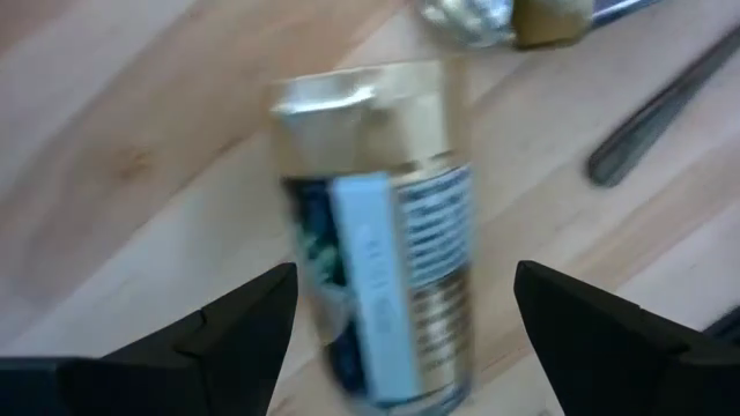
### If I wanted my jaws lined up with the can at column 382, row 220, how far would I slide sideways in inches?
Left 0.3 inches

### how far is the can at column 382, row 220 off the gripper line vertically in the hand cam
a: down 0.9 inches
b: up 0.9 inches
b

